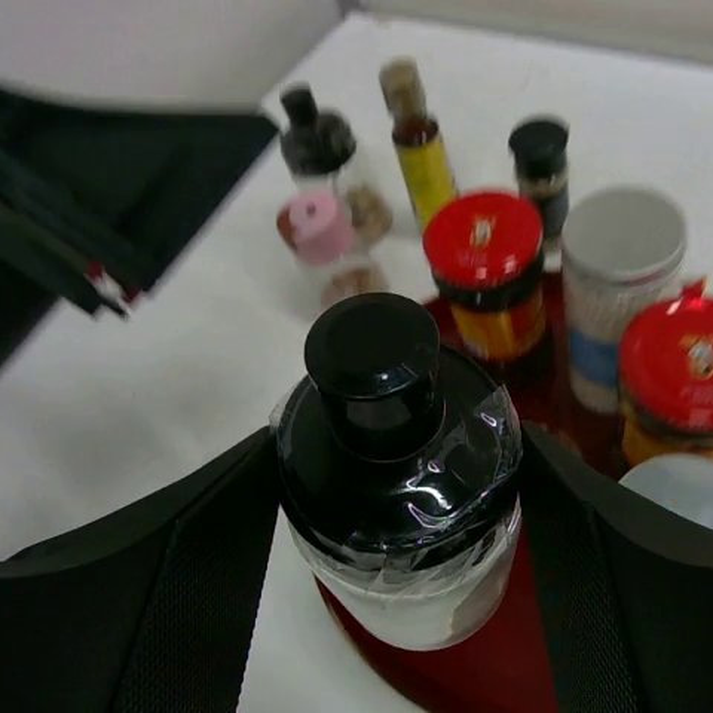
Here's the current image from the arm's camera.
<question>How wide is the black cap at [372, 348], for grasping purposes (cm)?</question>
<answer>2.1</answer>
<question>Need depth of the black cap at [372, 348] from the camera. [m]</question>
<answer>0.101</answer>
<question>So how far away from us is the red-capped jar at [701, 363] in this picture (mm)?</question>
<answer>250</answer>
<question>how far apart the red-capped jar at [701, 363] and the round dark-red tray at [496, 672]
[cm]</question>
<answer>20.9</answer>
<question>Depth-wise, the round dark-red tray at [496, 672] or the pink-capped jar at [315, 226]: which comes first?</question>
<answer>round dark-red tray</answer>
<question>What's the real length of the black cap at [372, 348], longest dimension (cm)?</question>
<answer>3.2</answer>
